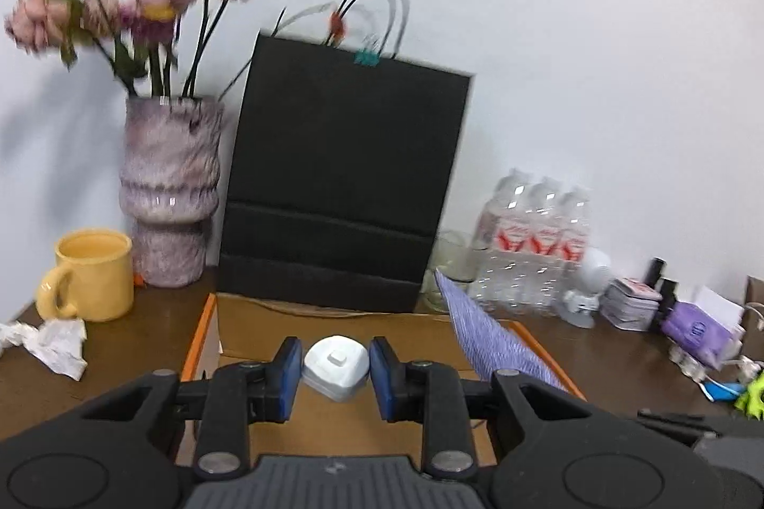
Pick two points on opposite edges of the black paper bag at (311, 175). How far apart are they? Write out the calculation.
Physical size ≈ 25.5 cm
Edges: (231, 160), (445, 201)
Apparent size = √((445 - 231)² + (201 - 160)²) = 218 px
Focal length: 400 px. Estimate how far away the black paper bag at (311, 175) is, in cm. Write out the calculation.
Depth = focal length × physical size / apparent size = 400 × 25.5 / 218 = 46.8 cm
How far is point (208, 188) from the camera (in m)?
0.475
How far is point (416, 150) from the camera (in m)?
0.445
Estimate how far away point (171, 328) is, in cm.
41.9
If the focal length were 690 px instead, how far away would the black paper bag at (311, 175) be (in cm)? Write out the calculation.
Depth = focal length × physical size / apparent size = 690 × 25.5 / 218 = 80.7 cm
